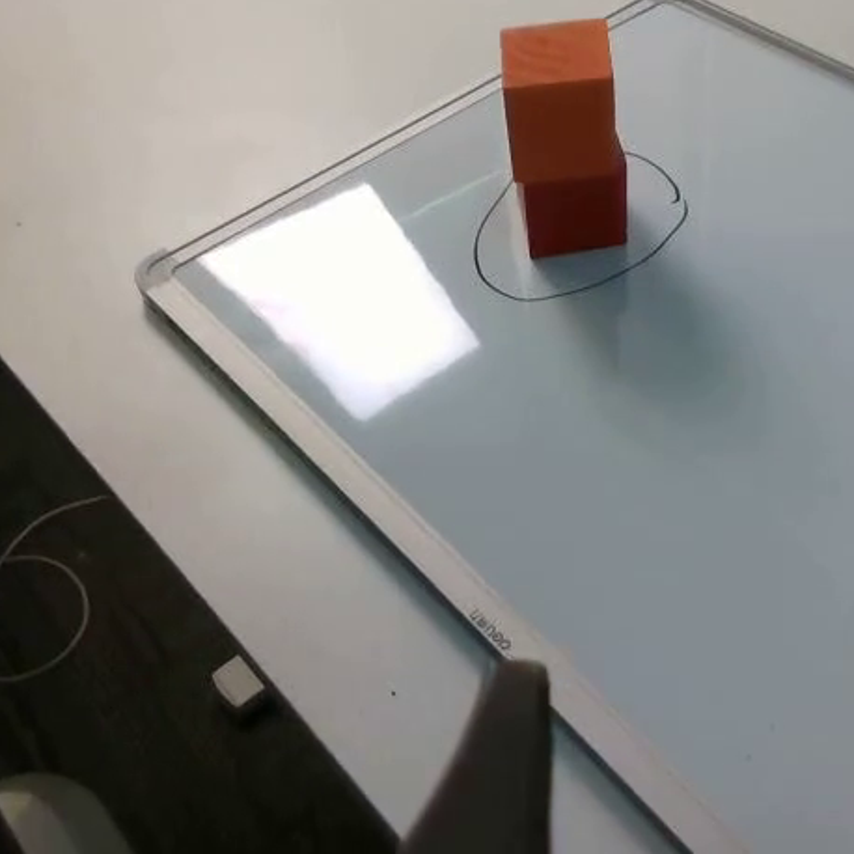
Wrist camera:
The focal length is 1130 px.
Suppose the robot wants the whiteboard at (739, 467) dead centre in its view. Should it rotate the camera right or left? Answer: Right.
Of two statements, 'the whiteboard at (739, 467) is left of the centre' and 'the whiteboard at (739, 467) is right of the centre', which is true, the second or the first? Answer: The second.
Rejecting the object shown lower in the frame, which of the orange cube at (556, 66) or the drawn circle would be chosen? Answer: The orange cube.
